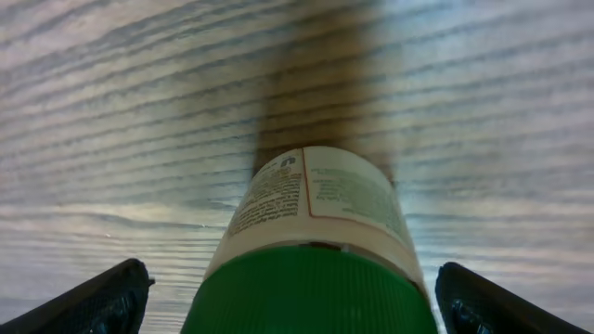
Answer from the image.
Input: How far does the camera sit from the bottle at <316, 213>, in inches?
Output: 3.3 in
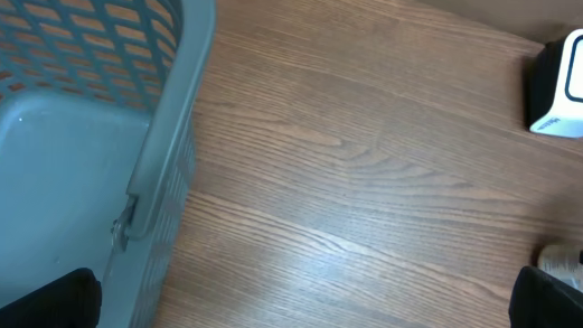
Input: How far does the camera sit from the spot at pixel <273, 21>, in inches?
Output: 20.2 in
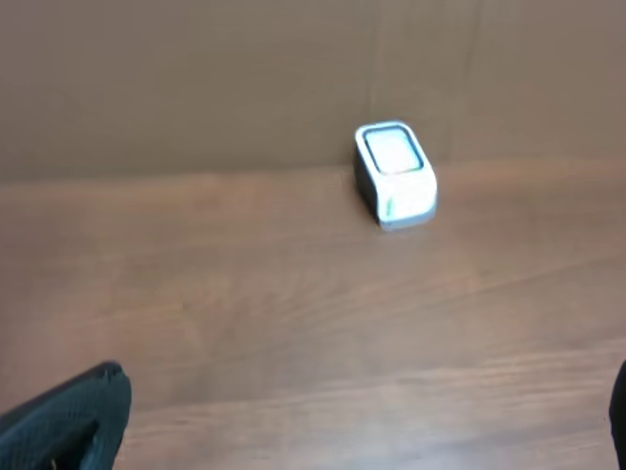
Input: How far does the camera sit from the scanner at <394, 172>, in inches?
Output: 22.0 in
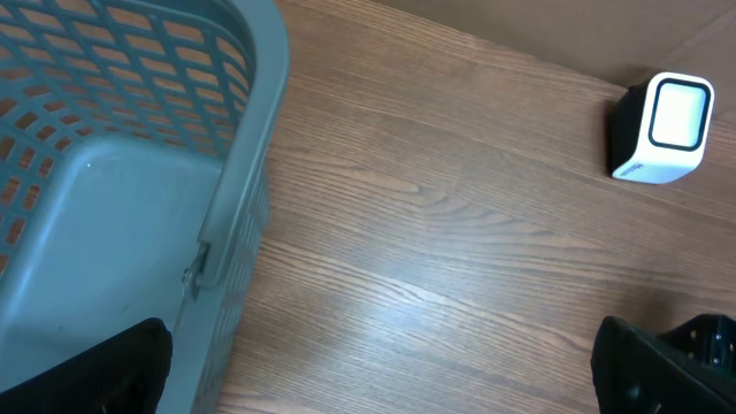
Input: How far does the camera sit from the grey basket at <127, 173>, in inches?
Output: 16.4 in
